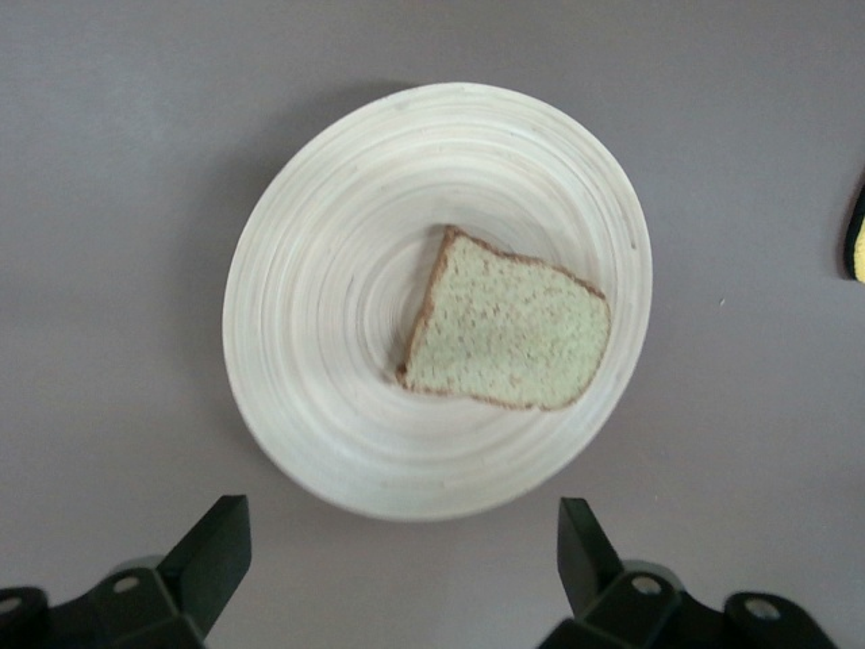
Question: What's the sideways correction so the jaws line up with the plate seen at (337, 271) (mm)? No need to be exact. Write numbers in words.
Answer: Left fifty-five millimetres

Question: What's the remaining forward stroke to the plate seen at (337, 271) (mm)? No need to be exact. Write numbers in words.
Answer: One hundred eighty-eight millimetres

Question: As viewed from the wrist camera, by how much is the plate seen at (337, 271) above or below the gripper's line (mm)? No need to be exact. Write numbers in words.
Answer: Up eighty-five millimetres

